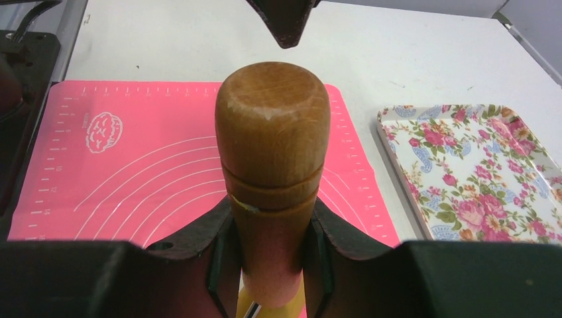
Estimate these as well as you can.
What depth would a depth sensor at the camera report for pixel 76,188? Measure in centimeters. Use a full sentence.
The camera is separated from pixel 76,188 by 22.8 cm.

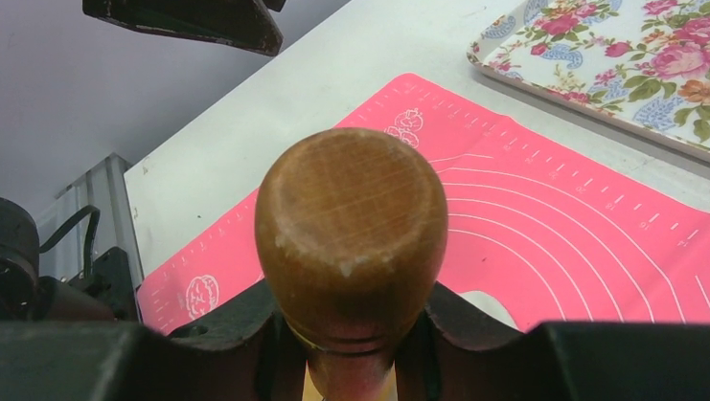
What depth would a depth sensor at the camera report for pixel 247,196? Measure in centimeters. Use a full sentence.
The camera is separated from pixel 247,196 by 36.8 cm.

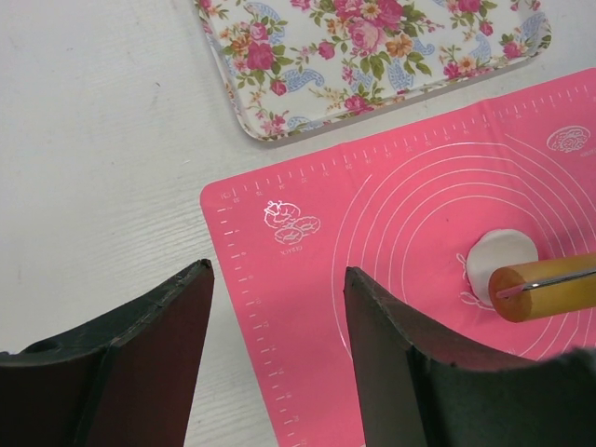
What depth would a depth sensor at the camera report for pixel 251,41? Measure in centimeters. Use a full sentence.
The camera is separated from pixel 251,41 by 34.0 cm.

